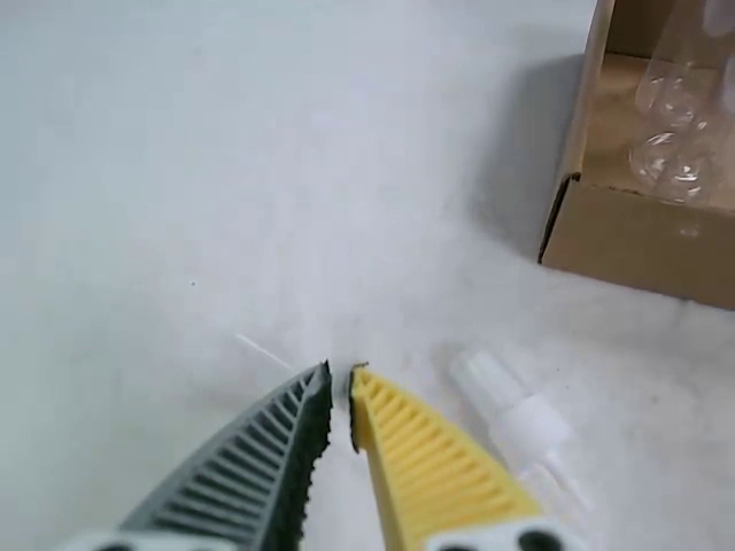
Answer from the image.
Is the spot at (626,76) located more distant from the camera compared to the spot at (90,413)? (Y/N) Y
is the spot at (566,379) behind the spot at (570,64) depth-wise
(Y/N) N
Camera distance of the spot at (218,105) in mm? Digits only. 285
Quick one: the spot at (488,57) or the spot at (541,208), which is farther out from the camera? spot at (488,57)
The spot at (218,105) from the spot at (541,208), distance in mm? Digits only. 179
